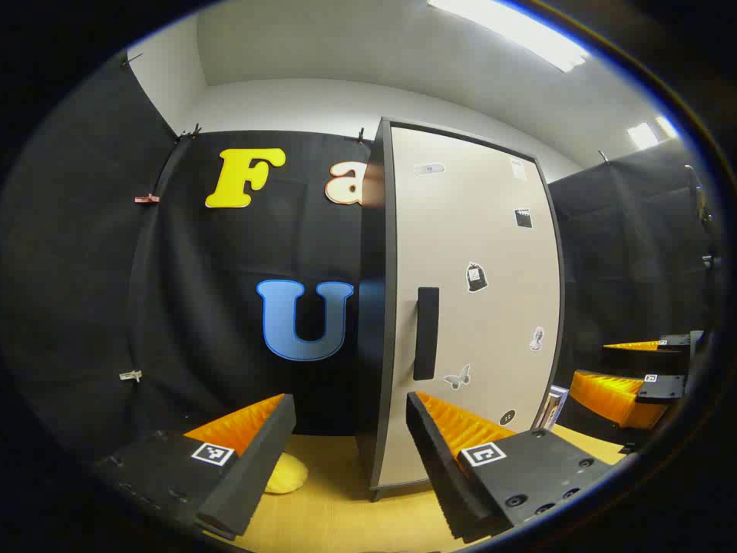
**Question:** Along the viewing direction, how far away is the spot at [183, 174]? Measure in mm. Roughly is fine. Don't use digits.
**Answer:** Seven hundred twenty-two millimetres

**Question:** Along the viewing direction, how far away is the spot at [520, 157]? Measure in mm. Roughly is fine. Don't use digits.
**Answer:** Four hundred twenty-three millimetres

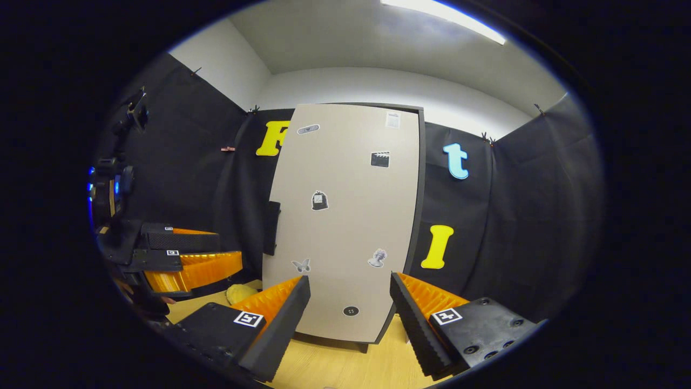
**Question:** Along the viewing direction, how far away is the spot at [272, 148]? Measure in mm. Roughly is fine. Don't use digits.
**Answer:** One thousand eighty-eight millimetres

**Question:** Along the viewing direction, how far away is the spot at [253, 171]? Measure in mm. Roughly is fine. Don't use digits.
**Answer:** One thousand fifty-one millimetres

